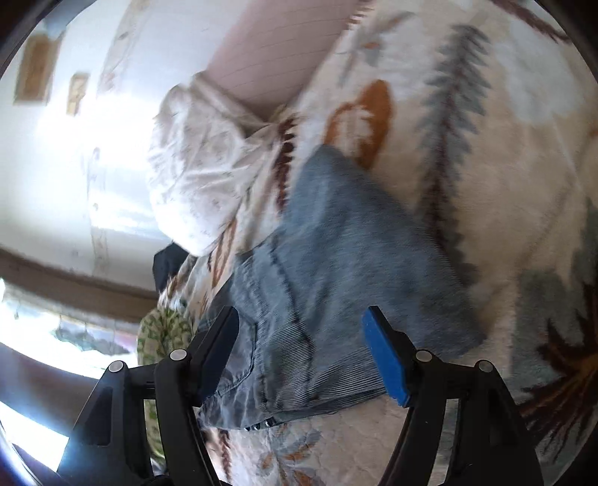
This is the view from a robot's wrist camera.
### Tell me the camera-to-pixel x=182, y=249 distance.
641 millimetres.

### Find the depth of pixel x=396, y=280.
120 millimetres.

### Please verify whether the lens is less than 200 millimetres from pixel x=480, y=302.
Yes.

